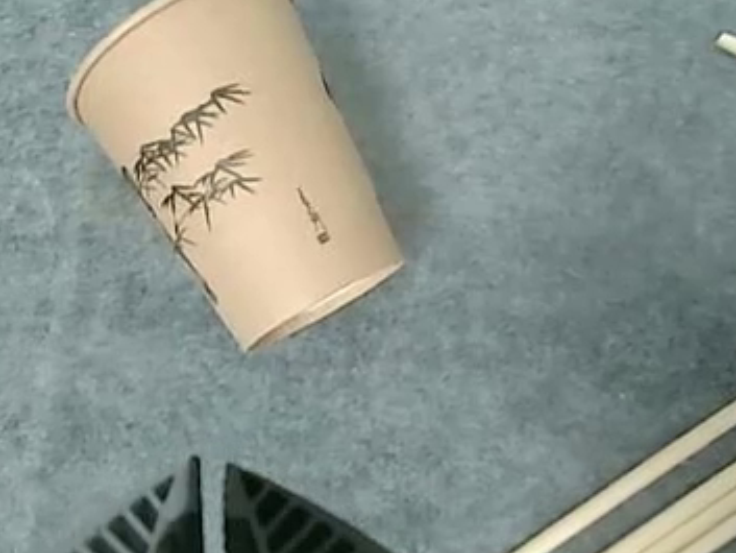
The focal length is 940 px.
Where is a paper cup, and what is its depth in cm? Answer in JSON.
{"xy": [234, 151], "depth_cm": 24.4}
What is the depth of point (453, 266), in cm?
29.4
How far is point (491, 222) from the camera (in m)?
0.294
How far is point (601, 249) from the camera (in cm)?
28.8
